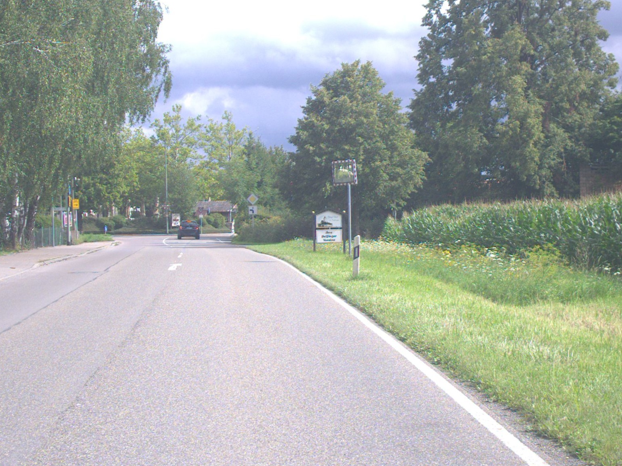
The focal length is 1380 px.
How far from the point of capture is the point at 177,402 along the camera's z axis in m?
10.8

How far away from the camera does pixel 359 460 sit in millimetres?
8403

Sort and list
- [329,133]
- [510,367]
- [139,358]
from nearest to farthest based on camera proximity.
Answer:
[510,367] < [139,358] < [329,133]

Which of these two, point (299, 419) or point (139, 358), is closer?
point (299, 419)

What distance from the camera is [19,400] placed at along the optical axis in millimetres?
10910

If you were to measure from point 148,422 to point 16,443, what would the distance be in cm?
116

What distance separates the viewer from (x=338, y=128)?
76439 millimetres

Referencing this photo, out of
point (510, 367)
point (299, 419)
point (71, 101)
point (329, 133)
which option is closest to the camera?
point (299, 419)

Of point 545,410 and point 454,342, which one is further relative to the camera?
point 454,342

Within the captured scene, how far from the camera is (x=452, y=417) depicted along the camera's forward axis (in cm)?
1013

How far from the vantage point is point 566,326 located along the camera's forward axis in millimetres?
18238

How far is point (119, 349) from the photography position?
48.9ft

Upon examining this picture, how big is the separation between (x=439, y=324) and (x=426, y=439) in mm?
7972

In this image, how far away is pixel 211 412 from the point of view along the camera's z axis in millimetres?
10207

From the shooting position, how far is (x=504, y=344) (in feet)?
46.0

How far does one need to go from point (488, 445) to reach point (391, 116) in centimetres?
7075

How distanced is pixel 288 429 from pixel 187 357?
15.3ft

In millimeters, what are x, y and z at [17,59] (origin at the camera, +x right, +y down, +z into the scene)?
(-7912, -4639, 37160)

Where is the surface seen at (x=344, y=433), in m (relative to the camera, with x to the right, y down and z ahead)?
(0.23, 1.34, 9.33)

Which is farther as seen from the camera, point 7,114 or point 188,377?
point 7,114

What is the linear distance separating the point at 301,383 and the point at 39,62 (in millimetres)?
32553

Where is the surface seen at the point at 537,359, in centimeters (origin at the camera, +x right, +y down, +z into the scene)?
(211, 117, 1298)

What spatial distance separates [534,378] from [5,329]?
7764 mm
